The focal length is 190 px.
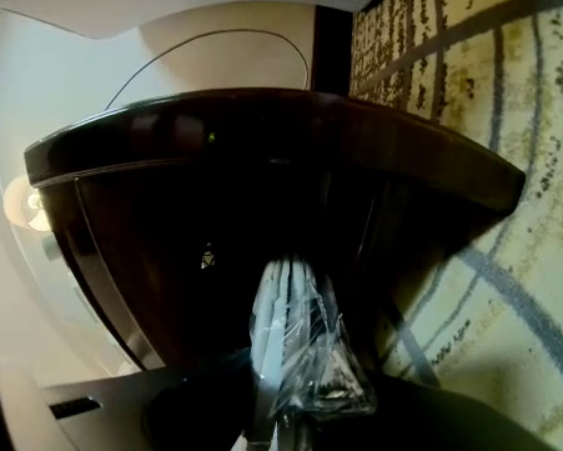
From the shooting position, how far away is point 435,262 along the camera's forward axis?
16.4cm

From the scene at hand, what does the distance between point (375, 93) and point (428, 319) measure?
405 mm

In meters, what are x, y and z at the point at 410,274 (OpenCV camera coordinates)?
(0.160, 0.056, 0.202)

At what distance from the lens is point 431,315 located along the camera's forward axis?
15.3 centimetres

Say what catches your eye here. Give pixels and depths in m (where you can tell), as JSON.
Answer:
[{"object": "wrapped slippers", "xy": [297, 332]}, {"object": "nightstand", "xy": [255, 140], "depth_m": 0.098}]

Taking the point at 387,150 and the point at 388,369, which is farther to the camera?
the point at 388,369

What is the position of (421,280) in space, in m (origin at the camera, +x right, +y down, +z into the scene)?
(0.161, 0.058, 0.181)

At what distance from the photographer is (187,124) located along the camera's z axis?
91 mm

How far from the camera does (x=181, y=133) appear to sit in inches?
3.67

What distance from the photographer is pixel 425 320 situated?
160 mm

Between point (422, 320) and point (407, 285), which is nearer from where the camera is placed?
point (422, 320)

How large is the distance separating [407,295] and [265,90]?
9.86 inches

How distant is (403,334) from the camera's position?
188mm

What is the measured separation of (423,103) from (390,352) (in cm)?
33.6

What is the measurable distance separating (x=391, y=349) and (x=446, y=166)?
0.797ft

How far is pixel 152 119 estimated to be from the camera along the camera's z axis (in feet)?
0.293

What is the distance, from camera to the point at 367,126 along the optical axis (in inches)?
3.63

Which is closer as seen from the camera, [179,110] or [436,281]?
[179,110]
